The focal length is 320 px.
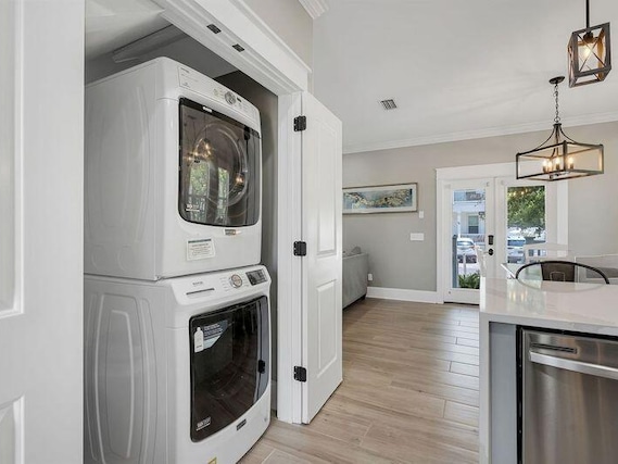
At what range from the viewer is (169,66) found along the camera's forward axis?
1.27 metres

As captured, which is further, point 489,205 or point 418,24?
point 489,205

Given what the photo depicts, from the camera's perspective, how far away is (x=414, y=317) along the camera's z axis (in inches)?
162

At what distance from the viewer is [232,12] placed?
4.38 feet

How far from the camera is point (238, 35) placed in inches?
54.2

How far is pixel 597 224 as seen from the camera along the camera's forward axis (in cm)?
413

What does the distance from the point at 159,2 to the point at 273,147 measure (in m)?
0.97

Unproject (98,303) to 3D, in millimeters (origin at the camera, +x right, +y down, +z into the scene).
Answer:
(-921, 314, 1401)

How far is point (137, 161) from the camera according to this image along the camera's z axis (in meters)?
1.31

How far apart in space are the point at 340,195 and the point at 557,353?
5.25 ft

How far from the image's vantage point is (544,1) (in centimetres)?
212

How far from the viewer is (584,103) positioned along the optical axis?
3747 millimetres

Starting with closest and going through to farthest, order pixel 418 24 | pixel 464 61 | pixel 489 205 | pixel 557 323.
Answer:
pixel 557 323 → pixel 418 24 → pixel 464 61 → pixel 489 205

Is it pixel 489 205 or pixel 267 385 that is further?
pixel 489 205

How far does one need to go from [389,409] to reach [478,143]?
4.22 meters

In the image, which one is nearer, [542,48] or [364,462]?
[364,462]

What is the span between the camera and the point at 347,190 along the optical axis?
567 centimetres

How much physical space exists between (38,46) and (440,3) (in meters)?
2.39

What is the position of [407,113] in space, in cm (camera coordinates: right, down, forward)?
(129, -154, 409)

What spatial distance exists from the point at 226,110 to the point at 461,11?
1902 millimetres

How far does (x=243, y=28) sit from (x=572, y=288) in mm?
2022

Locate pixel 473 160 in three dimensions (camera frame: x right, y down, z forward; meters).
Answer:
(2.51, -1.09, 4.78)

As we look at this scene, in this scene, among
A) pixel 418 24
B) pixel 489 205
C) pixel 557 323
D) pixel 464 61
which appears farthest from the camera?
pixel 489 205
